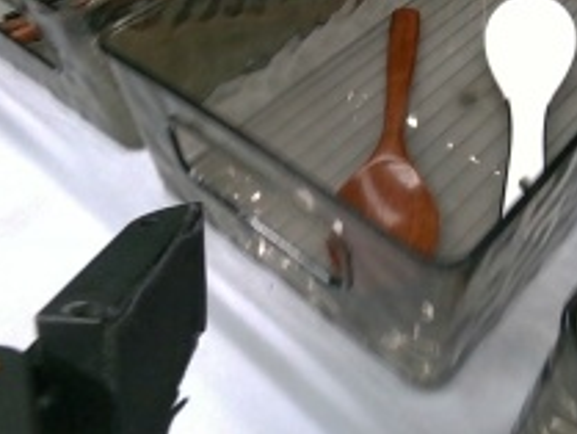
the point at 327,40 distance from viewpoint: 32 centimeters
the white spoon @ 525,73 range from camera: 26 centimeters
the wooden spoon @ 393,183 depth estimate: 23 centimeters
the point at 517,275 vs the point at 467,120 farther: the point at 467,120
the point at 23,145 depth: 30 centimeters
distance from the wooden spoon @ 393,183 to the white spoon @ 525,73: 9 centimeters
